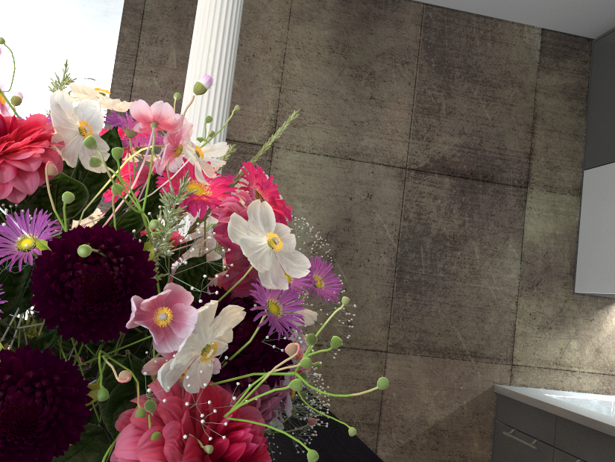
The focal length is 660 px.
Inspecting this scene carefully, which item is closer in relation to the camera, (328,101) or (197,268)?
(197,268)

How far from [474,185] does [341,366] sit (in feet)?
4.12

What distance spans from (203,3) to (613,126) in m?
2.45

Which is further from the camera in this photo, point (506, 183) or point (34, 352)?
point (506, 183)

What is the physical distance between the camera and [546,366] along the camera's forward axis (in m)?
3.71

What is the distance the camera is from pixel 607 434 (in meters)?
2.67

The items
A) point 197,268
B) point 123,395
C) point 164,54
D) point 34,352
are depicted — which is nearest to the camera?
point 34,352

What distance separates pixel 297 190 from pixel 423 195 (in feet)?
2.31

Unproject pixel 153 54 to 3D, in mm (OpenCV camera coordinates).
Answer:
(-799, -917, 3448)

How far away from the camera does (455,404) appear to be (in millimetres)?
3603

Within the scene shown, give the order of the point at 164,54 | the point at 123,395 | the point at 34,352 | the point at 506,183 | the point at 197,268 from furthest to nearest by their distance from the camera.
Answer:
1. the point at 506,183
2. the point at 164,54
3. the point at 197,268
4. the point at 123,395
5. the point at 34,352

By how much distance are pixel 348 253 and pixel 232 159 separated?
2.60ft

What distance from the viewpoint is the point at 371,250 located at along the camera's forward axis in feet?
11.8

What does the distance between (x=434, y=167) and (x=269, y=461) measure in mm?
3350

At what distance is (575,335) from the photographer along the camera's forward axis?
3758 millimetres

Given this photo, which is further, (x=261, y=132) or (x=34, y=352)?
(x=261, y=132)

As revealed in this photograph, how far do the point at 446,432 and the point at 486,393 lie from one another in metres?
0.31

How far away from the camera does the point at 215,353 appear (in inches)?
16.8

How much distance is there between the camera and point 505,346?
3.68m

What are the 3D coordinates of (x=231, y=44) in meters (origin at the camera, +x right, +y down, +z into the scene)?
(-0.26, -0.64, 2.28)

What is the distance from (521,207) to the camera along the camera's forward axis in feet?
12.3

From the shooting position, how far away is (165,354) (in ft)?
1.55

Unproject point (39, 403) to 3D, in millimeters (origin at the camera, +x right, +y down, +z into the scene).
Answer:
(-155, 100, 390)
